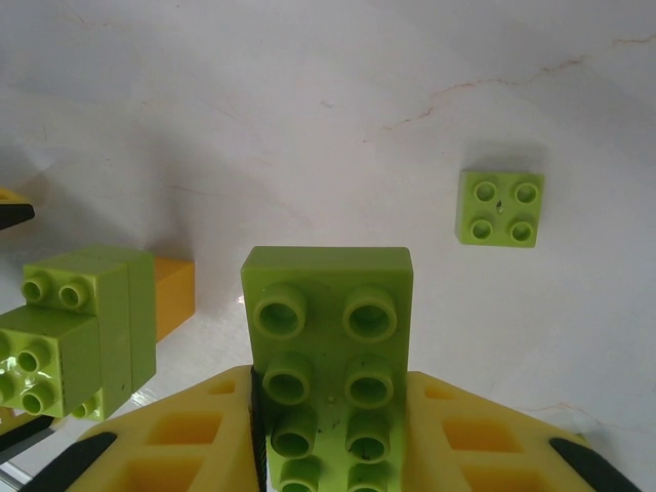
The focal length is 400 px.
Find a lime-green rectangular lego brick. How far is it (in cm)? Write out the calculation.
Position in the image: (48, 345)
Opposite edges: (50, 309), (50, 415)
Size in pixels = 415 - 309 = 106 px
Real size ≈ 3.8 cm
Depth = focal length × real size / size in pixels = 400 × 3.8 / 106 = 14.3 cm
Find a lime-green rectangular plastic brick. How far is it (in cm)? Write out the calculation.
Position in the image: (329, 308)
Opposite edges: (255, 368), (406, 370)
Size in pixels = √((406 - 255)² + (370 - 368)²) = 151 px
Real size ≈ 3.1 cm
Depth = focal length × real size / size in pixels = 400 × 3.1 / 151 = 8.2 cm
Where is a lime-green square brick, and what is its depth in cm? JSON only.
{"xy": [69, 282], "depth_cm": 15.2}
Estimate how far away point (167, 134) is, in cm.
21.0
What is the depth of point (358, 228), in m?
0.204
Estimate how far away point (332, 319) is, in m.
0.078
